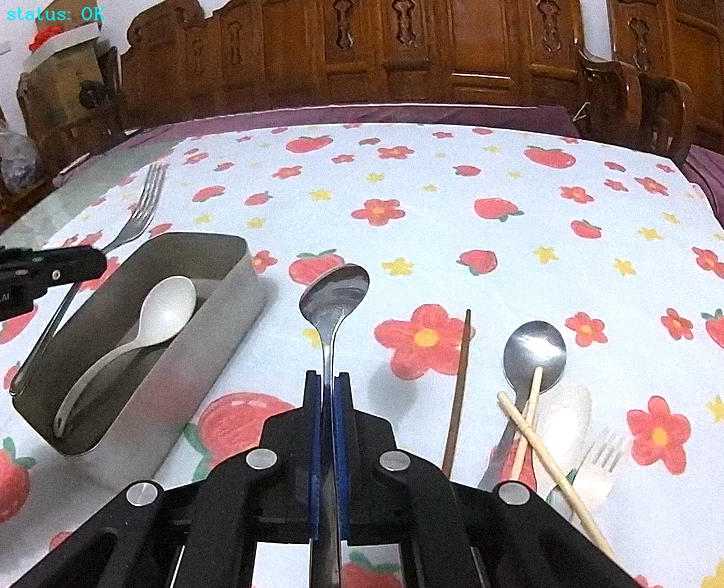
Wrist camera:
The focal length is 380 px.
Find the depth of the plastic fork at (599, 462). 17.4 centimeters
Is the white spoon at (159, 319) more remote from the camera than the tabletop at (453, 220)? No
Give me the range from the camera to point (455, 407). 21.9 centimeters
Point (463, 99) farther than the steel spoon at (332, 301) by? 94.6 centimeters
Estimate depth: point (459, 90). 108.5 centimeters
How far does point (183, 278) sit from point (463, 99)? 112.0 centimeters
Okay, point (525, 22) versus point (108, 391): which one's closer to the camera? Point (108, 391)
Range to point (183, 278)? 29.2 centimeters
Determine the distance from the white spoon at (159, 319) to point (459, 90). 116.1 centimeters
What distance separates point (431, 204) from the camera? 40.0 centimeters
